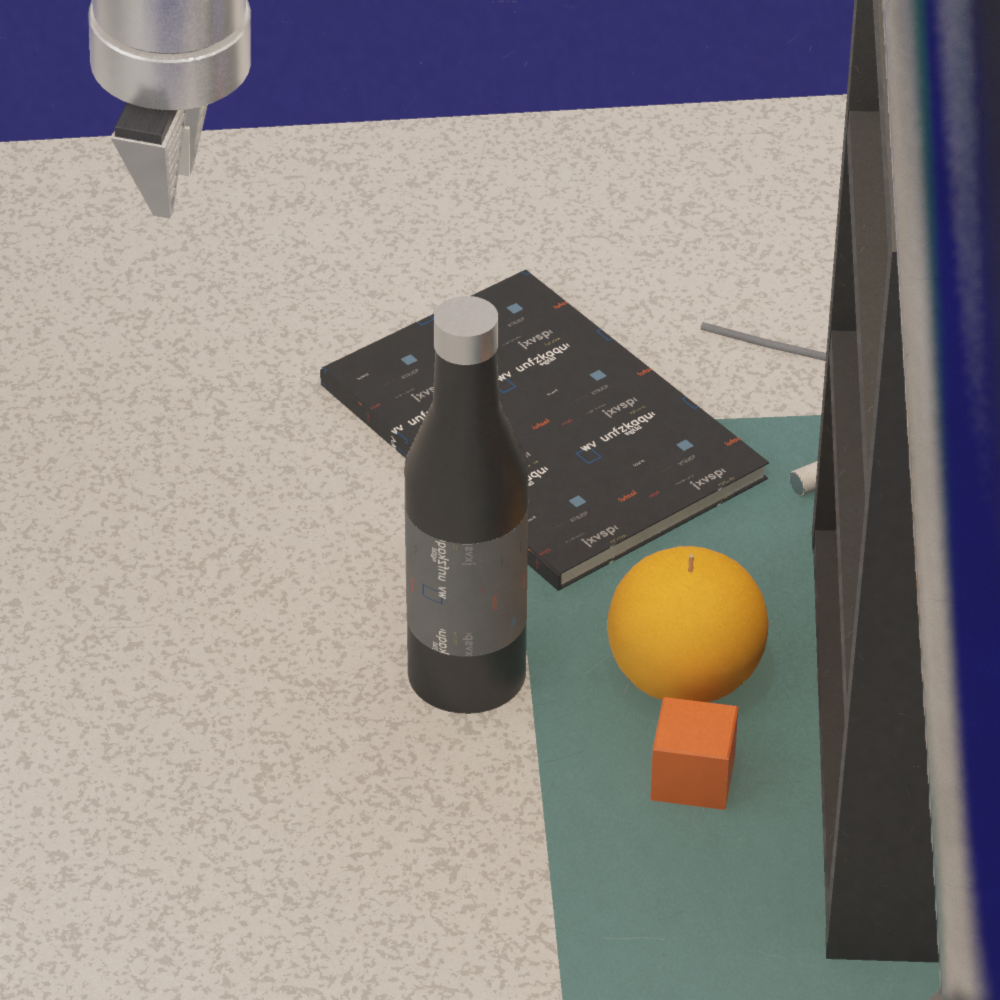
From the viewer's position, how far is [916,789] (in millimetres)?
1669

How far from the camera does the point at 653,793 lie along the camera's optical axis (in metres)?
1.818

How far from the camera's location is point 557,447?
2.001 meters

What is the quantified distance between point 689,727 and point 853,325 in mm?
219

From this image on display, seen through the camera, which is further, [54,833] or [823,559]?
[823,559]

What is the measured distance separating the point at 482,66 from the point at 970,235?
7.931 feet

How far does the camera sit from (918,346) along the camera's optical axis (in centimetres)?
134.8

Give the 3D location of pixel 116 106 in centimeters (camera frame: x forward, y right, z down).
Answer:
(364.5, -37.4, -38.4)

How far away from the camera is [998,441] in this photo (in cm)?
136.4

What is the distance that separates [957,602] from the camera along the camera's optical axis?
1407mm

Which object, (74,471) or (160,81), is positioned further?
(74,471)

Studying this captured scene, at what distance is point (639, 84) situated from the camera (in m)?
3.676

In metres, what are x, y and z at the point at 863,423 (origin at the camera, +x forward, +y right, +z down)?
(1.610, 0.157, -0.033)

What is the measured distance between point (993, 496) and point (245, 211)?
34.62 inches

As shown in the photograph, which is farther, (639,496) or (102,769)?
(639,496)

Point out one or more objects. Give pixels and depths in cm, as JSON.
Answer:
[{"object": "book", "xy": [570, 426], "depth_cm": 201.4}]

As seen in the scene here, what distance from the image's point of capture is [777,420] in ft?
6.682

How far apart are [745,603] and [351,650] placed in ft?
0.684
